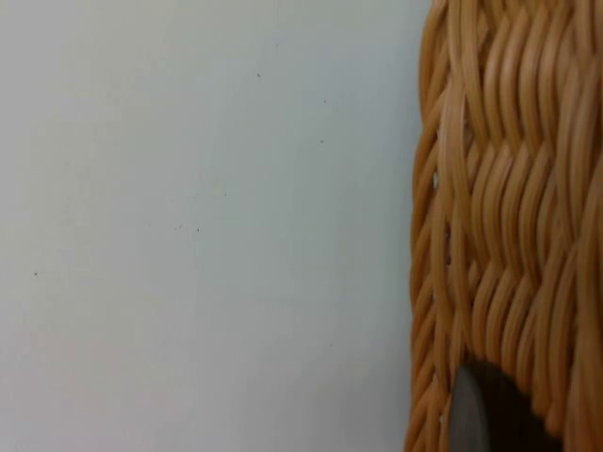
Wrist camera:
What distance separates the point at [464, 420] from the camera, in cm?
approx. 10.8cm
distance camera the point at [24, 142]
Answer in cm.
approx. 18.9cm
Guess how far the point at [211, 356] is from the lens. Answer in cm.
approx. 23.5cm
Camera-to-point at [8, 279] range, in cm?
approx. 19.3cm
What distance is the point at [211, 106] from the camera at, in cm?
approx. 21.8cm
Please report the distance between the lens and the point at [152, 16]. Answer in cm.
approx. 20.2cm
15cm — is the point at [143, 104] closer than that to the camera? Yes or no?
no
